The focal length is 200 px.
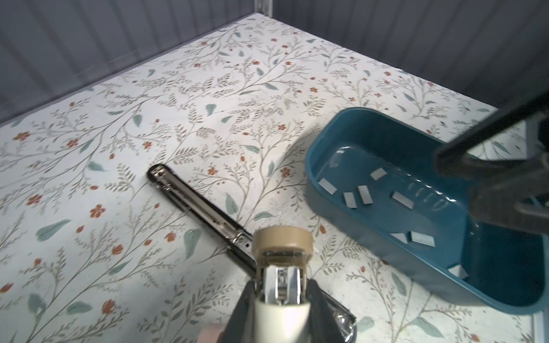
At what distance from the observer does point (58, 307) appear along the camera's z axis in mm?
202

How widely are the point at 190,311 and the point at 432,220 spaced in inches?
12.20

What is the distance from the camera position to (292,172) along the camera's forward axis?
30.6cm

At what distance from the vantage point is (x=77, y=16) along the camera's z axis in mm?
371

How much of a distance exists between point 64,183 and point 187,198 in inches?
7.09

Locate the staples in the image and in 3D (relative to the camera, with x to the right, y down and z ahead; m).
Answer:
(363,193), at (0.124, 0.029, 0.279)

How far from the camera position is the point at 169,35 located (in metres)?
0.51

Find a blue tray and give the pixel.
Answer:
(313, 169)

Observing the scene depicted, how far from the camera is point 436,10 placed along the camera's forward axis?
447 millimetres

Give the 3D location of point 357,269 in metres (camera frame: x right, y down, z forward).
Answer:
(0.096, 0.106, 0.232)

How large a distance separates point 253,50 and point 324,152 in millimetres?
347

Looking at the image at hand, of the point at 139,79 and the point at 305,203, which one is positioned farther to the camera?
the point at 139,79

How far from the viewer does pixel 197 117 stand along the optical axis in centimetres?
36.2

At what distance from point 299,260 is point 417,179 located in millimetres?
298

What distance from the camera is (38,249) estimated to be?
0.23 metres

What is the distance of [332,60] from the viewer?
497 millimetres

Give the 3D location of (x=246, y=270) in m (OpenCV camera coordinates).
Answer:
(-0.029, 0.100, 0.220)

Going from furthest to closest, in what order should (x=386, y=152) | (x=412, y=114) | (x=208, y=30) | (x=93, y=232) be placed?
(x=208, y=30)
(x=412, y=114)
(x=386, y=152)
(x=93, y=232)

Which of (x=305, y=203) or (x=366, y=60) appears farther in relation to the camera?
(x=366, y=60)
